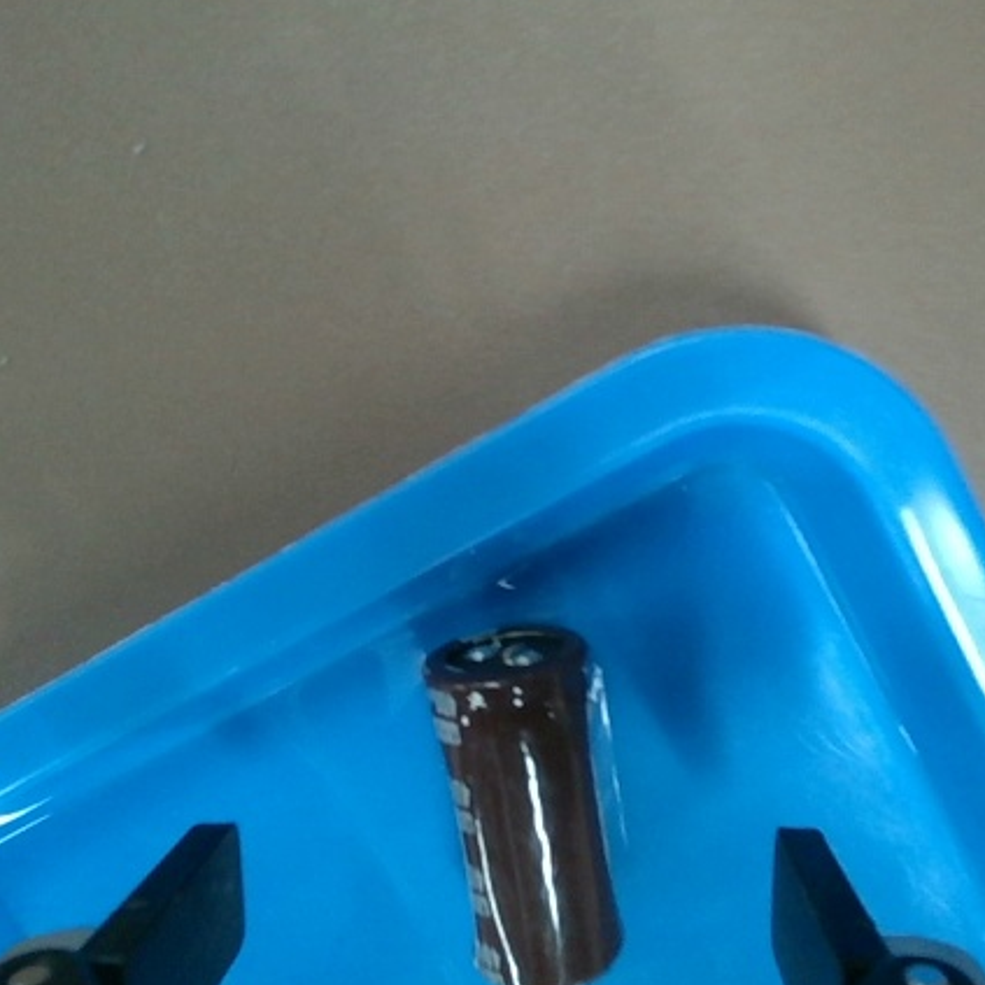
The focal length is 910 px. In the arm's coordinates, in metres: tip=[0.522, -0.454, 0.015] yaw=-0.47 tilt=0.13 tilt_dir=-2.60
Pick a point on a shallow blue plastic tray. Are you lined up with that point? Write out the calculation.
Shallow blue plastic tray: at (739, 511)
Where the gripper would land: (507, 879)
Offset right in the image ≈ 0.042 m
Offset up in the image ≈ 0.065 m
Image right, in the arm's axes = (cos(yaw), sin(yaw)) = (cos(-0.47), sin(-0.47)) = (0.892, -0.453)
Image up, in the arm's axes = (-sin(yaw), cos(yaw)) = (0.453, 0.892)
Move = offset right × image right + offset up × image up = 0.042 × (0.892, -0.453) + 0.065 × (0.453, 0.892) = (0.067, 0.039) m
New position = tip + move = (0.522, -0.454) + (0.067, 0.039) = (0.589, -0.415) m
Length of the move = √(0.067² + 0.039²) = 0.078 m
Lined up (within 0.02 m)? 0.078 ≥ 0.02, so no
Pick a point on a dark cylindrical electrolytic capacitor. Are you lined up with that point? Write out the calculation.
Dark cylindrical electrolytic capacitor: at (506, 690)
Where the gripper would land: (507, 879)
Offset right in the image ≈ 0.002 m
Offset up in the image ≈ 0.039 m
Image right, in the arm's axes = (cos(yaw), sin(yaw)) = (cos(-0.47), sin(-0.47)) = (0.892, -0.453)
Image up, in the arm's axes = (-sin(yaw), cos(yaw)) = (0.453, 0.892)
Move = offset right × image right + offset up × image up = 0.002 × (0.892, -0.453) + 0.039 × (0.453, 0.892) = (0.019, 0.034) m
New position = tip + move = (0.522, -0.454) + (0.019, 0.034) = (0.541, -0.420) m
Length of the move = √(0.019² + 0.034²) = 0.039 m
Lined up (within 0.02 m)? 0.039 ≥ 0.02, so no
